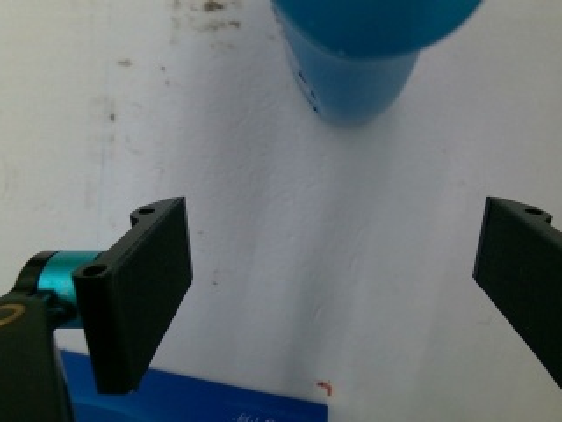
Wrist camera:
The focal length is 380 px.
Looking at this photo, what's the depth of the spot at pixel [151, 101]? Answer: 22.5 cm
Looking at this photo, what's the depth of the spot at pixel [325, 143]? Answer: 21.4 cm
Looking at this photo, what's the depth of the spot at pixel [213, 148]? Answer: 22.3 cm
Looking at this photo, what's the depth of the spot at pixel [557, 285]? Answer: 7.3 cm
